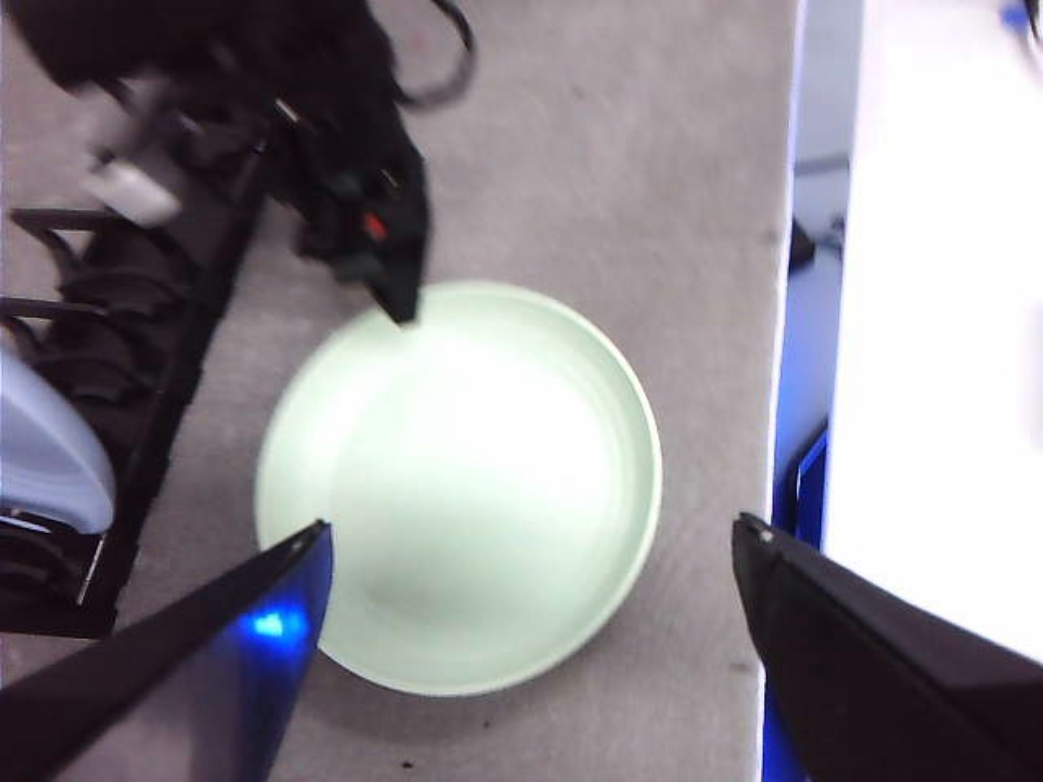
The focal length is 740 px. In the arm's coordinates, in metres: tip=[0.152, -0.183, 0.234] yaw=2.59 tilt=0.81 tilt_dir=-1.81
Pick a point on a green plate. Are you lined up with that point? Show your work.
Green plate: pixel (465, 491)
Where the gripper would land if lowered straight down: (690, 639)
Offset right in the picture: about -0.103 m
Offset up in the picture: about 0.072 m
Picture right, in the arm's axes = (cos(yaw), sin(yaw)) = (cos(2.59), sin(2.59)) = (-0.852, 0.524)
Picture up, in the arm's axes = (-sin(yaw), cos(yaw)) = (-0.524, -0.852)
Move = offset right * picture right + offset up * picture up = -0.103 * (-0.852, 0.524) + 0.072 * (-0.524, -0.852) = (0.050, -0.115) m
Goal = tip + move = (0.152, -0.183) + (0.050, -0.115) = (0.202, -0.298) m
Distance to move = sqrt(0.050^2 + (-0.115)^2) = 0.125 m
Lined up (within 0.02 m)? 0.125 >= 0.02, so no
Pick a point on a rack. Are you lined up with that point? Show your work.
Rack: pixel (165, 393)
Where the gripper would land if lowered straight down: (690, 639)
Offset right in the picture: about -0.287 m
Offset up in the picture: about 0.143 m
Picture right, in the arm's axes = (cos(yaw), sin(yaw)) = (cos(2.59), sin(2.59)) = (-0.852, 0.524)
Picture up, in the arm's axes = (-sin(yaw), cos(yaw)) = (-0.524, -0.852)
Move = offset right * picture right + offset up * picture up = -0.287 * (-0.852, 0.524) + 0.143 * (-0.524, -0.852) = (0.170, -0.272) m
Goal = tip + move = (0.152, -0.183) + (0.170, -0.272) = (0.322, -0.455) m
Distance to move = sqrt(0.170^2 + (-0.272)^2) = 0.321 m
Lined up (within 0.02 m)? 0.321 >= 0.02, so no
